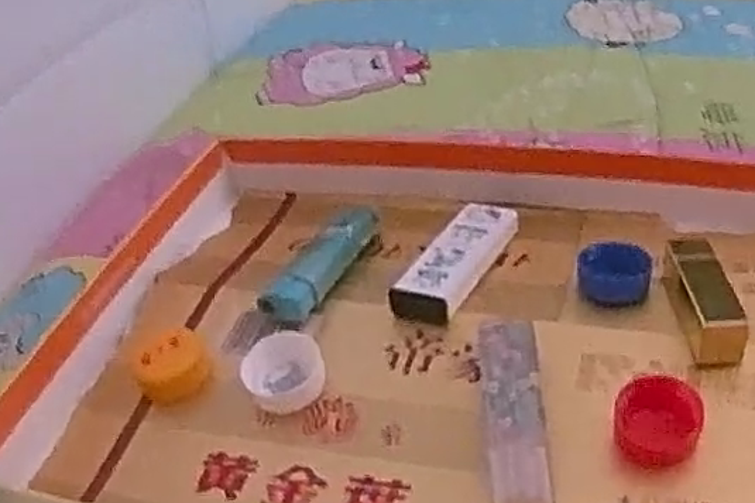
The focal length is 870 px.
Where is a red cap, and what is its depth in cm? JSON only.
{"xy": [658, 414], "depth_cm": 29.5}
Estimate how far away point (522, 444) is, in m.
0.27
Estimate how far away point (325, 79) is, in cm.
55.9
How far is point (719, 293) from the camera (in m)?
0.32
